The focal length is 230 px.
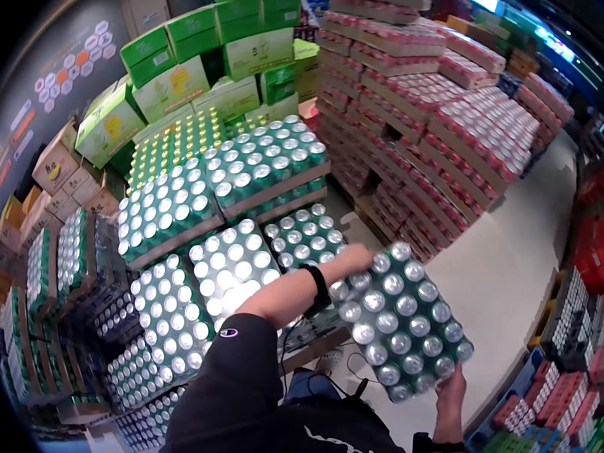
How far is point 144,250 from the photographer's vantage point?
653mm

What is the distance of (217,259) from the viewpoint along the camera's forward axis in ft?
2.325

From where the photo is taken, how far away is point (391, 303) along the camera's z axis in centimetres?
53.9

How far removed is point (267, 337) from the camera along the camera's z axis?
31.3 cm

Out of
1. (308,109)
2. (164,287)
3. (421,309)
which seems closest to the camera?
(421,309)

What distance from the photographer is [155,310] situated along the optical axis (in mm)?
633

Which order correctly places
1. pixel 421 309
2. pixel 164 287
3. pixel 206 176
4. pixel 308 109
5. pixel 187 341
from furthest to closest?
pixel 308 109 → pixel 206 176 → pixel 164 287 → pixel 187 341 → pixel 421 309

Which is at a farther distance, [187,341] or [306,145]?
[306,145]

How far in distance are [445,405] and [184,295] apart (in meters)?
0.780

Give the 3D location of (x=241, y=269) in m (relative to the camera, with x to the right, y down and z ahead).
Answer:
(-0.187, 0.128, 0.690)

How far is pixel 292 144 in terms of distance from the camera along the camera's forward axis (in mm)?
774

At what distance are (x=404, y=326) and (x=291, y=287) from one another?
0.337 meters

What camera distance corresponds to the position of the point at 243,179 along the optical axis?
0.688 m

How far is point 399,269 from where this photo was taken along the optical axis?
0.564m

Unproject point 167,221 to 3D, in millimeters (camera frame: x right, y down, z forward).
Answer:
(-430, -20, 652)

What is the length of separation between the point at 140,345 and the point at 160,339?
41.4cm

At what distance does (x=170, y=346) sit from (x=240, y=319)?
48.1cm

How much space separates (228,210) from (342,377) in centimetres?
114.3

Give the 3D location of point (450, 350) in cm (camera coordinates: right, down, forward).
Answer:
(36.9, 31.3, 44.0)

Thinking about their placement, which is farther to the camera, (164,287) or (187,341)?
(164,287)

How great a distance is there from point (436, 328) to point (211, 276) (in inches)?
26.09

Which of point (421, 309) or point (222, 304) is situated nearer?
point (421, 309)

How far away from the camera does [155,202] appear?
2.265 ft
